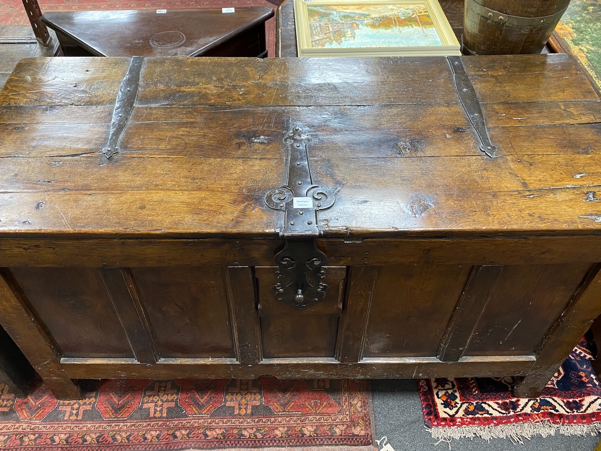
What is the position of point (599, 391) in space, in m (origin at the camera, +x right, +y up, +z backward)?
(0.94, -0.52, -1.58)

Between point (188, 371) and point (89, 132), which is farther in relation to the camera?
point (188, 371)

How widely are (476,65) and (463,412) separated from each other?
40.6 inches

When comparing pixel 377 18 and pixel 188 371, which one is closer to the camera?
pixel 188 371

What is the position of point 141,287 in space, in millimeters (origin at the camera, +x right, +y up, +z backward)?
(-379, -147, -1173)

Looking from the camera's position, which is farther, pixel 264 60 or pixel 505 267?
pixel 264 60

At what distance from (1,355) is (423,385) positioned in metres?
1.27

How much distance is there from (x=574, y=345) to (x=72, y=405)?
58.1 inches

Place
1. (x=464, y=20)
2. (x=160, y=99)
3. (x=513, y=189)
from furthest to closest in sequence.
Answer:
1. (x=464, y=20)
2. (x=160, y=99)
3. (x=513, y=189)

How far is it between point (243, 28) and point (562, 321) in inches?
63.7

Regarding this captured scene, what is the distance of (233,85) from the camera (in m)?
1.32

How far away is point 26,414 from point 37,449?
0.39ft

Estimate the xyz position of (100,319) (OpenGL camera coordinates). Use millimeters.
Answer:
(-509, -239, -1254)

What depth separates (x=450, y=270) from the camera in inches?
44.9

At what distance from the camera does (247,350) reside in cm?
134

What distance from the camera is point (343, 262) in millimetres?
1088

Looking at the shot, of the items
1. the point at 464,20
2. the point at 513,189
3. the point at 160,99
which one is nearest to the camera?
the point at 513,189

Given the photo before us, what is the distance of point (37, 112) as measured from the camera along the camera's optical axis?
3.99ft

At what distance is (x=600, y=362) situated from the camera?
1.60 metres

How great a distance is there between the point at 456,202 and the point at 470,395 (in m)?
0.81

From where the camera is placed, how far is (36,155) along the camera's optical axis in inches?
43.8

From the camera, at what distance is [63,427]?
4.89 feet

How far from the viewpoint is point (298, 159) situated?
3.71ft
